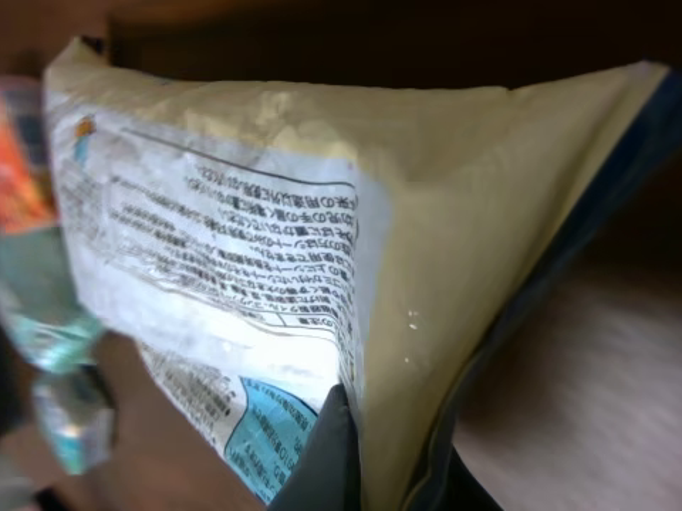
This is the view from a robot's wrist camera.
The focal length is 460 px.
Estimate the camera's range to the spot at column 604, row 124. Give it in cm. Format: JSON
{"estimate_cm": 7.8}
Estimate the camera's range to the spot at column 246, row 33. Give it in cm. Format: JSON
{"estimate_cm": 14.3}
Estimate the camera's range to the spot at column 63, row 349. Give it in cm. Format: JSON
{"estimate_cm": 25.8}
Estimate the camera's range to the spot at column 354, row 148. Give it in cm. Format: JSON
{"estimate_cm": 9.6}
